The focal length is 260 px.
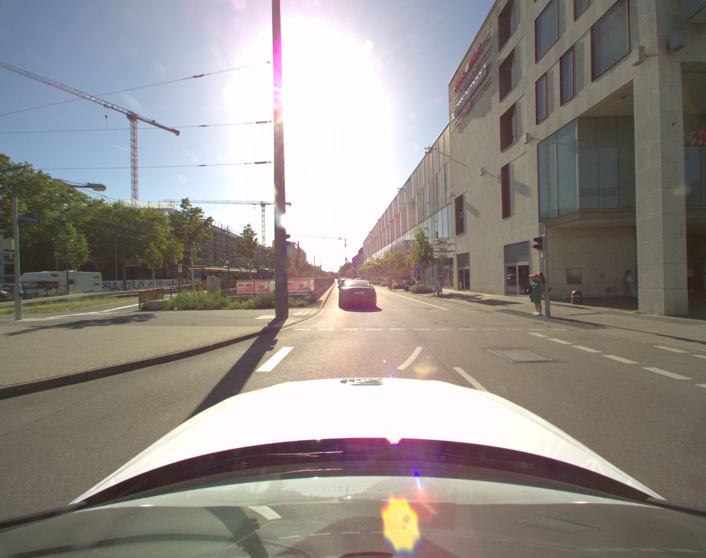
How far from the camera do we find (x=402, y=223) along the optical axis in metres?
48.7

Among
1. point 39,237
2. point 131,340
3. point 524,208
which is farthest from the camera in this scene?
point 39,237

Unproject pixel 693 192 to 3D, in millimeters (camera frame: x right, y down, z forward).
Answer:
(16447, -4122, 12932)

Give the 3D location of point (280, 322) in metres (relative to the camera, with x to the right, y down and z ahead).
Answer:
(-2.55, 1.48, 8.73)

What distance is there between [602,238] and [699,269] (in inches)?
449

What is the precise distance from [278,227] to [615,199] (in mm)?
16022

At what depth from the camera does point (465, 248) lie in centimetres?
2441

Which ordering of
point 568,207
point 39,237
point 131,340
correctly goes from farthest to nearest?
point 39,237
point 568,207
point 131,340

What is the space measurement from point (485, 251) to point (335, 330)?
17719mm

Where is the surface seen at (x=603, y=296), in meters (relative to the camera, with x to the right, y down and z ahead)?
(14.61, 1.10, 15.70)

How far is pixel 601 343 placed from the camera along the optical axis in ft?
20.1

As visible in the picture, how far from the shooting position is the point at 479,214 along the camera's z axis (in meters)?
21.9

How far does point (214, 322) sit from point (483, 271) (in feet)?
64.7

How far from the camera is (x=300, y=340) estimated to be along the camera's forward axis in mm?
6508

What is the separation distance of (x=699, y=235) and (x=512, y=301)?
16.3 meters

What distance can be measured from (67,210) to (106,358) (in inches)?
2893

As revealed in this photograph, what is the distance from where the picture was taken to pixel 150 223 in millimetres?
57635

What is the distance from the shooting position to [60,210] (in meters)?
49.9

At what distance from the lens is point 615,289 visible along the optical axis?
15.7 m

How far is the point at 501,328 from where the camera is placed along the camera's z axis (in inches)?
313

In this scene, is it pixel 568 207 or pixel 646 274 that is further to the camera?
pixel 568 207

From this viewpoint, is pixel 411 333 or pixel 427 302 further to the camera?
pixel 427 302

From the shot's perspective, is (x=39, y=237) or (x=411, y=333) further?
(x=39, y=237)
